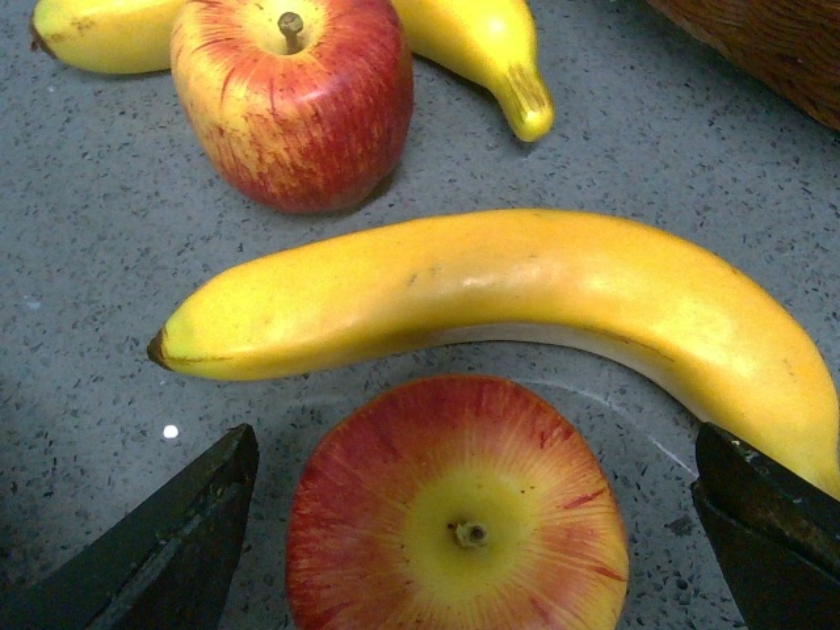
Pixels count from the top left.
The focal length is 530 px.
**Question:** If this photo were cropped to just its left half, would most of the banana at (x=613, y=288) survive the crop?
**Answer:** No.

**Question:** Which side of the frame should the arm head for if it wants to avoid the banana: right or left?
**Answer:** Left.

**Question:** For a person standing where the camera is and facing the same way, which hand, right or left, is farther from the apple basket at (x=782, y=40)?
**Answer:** Left.

